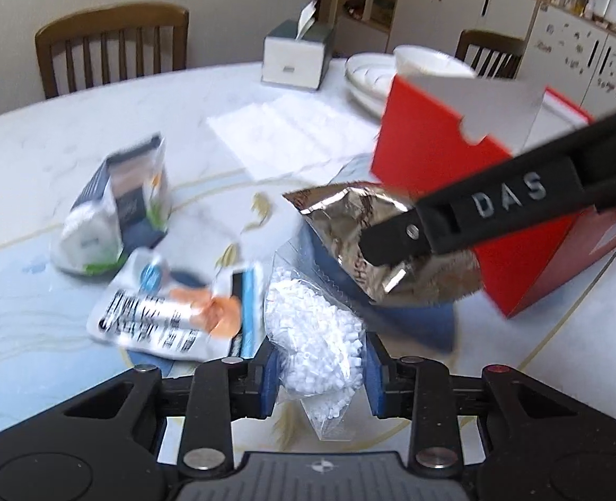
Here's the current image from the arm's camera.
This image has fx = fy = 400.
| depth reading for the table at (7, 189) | 319 millimeters |
